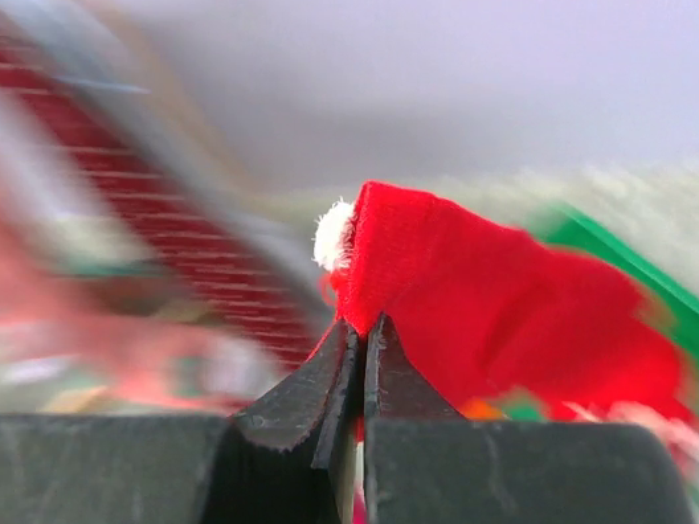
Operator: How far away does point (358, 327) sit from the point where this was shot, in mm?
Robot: About 130mm
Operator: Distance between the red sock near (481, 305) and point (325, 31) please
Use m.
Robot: About 0.424m
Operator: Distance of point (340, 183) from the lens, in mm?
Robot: About 690mm
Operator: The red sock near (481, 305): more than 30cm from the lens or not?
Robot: No
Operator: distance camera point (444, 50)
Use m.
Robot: About 0.486m
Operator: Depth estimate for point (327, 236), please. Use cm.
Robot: About 13.7cm
